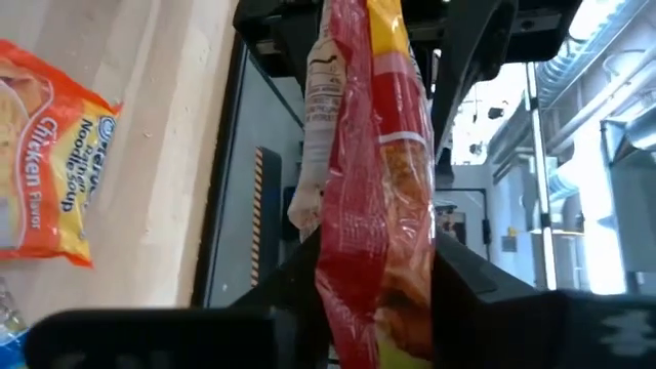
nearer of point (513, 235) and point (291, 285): point (291, 285)
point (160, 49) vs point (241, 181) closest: point (160, 49)
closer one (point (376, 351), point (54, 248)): point (376, 351)
